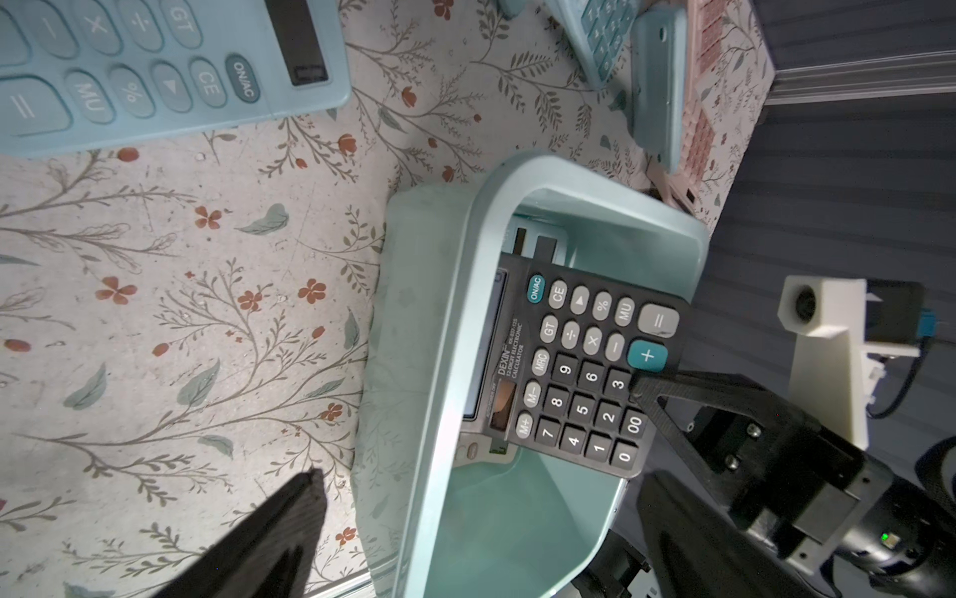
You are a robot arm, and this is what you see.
Q: Using a camera frame where z increases straight out from the lens, is the z value of the black calculator near column 579, row 329 larger than that of the teal calculator near column 117, row 71?
A: yes
Q: From the camera's perspective, is 'to the right of the teal calculator near column 117, row 71' a wrong description of where the black calculator near column 579, row 329 is?
A: no
Q: Which has less clearance from the photo's bottom edge, the teal calculator near column 117, row 71 or the black calculator near column 579, row 329?
A: the black calculator
Q: Counting the teal calculator near column 117, row 71 and the black calculator near column 579, row 329, how many lie further right in the image than the black calculator near column 579, row 329: none or one?
A: none
Q: For a time-of-flight sensor at the lens, would the black calculator near column 579, row 329 or the teal calculator near column 117, row 71 return its echo later? Answer the teal calculator near column 117, row 71 or the black calculator near column 579, row 329.
A: the black calculator
